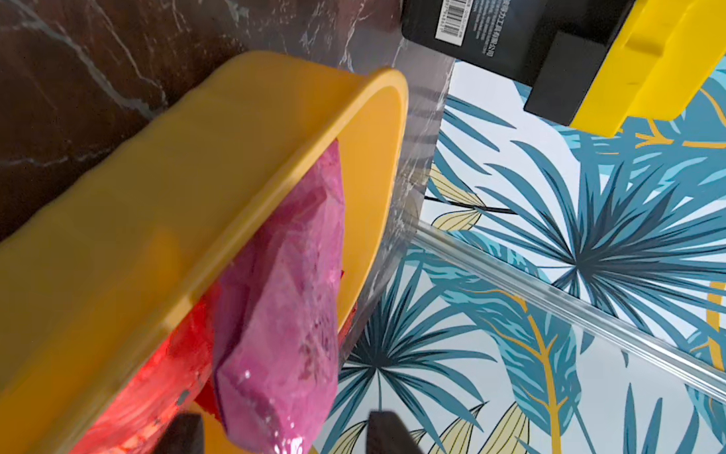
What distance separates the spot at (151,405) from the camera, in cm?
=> 11.6 cm.
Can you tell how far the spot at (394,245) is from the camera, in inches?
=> 30.1 in.
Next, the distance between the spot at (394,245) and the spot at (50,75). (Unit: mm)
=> 674 mm.
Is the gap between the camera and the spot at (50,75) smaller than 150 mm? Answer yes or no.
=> Yes.
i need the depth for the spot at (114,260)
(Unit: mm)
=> 99 mm.
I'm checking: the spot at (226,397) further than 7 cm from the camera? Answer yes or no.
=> Yes.
